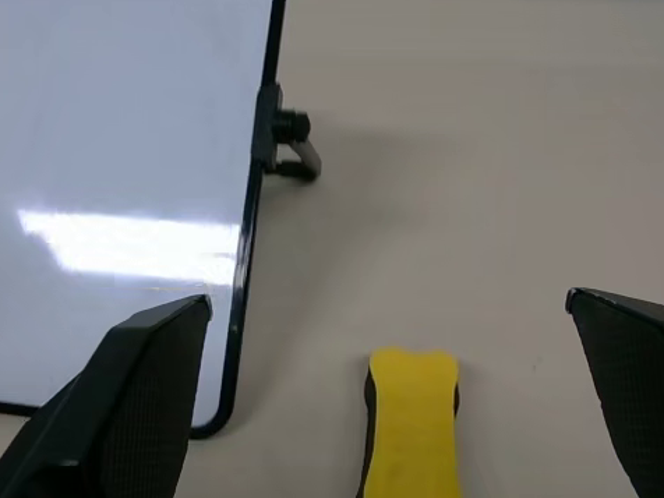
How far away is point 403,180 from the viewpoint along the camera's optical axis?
13.37 inches

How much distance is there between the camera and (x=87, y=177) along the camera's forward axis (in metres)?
0.23

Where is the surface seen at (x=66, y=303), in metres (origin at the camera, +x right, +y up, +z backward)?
(-0.108, -0.022, -0.222)

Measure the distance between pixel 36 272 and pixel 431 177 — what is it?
8.80 inches

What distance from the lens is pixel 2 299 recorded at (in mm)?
224

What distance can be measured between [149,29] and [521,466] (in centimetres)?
23.8

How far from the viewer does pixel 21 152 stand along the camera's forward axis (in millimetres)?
235

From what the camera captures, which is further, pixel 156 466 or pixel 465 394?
pixel 465 394

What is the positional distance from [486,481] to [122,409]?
0.572 feet

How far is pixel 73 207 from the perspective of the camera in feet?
0.75

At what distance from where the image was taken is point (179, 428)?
0.282 ft

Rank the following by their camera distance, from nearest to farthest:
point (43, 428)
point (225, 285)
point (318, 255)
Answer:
point (43, 428)
point (225, 285)
point (318, 255)

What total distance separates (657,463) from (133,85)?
0.23 m

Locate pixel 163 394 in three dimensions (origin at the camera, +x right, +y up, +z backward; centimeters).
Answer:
(-2.4, -2.1, -7.9)

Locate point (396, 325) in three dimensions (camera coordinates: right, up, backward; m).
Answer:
(0.030, -0.036, -0.257)

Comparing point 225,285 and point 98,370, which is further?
point 225,285

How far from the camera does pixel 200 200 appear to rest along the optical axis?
0.23 meters

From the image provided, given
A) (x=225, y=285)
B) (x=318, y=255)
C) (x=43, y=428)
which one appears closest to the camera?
(x=43, y=428)

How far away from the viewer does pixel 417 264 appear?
0.940 feet

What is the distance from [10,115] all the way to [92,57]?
1.71 inches

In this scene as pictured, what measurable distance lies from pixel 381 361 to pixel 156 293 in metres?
0.10

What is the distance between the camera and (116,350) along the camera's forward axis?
0.07 metres

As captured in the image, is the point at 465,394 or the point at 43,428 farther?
the point at 465,394
